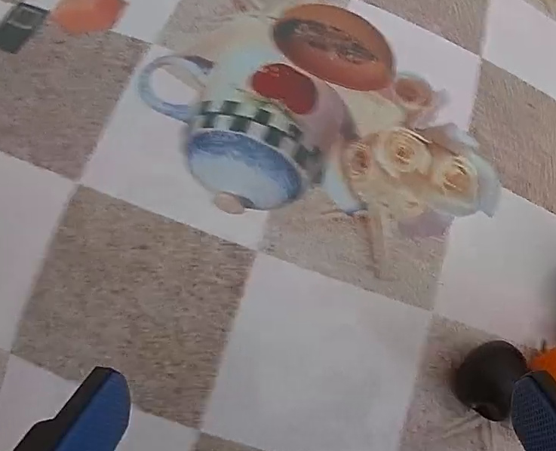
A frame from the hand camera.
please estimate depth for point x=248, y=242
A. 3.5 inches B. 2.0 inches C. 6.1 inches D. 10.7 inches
C. 6.1 inches
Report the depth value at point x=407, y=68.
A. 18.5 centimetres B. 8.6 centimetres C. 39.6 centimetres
A. 18.5 centimetres
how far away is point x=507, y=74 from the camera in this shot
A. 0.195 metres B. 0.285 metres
A. 0.195 metres
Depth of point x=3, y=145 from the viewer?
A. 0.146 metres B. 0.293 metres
A. 0.146 metres
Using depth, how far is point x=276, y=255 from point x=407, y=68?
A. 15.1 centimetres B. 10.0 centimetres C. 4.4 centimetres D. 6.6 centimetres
B. 10.0 centimetres
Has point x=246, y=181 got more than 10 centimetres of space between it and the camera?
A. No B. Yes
B. Yes
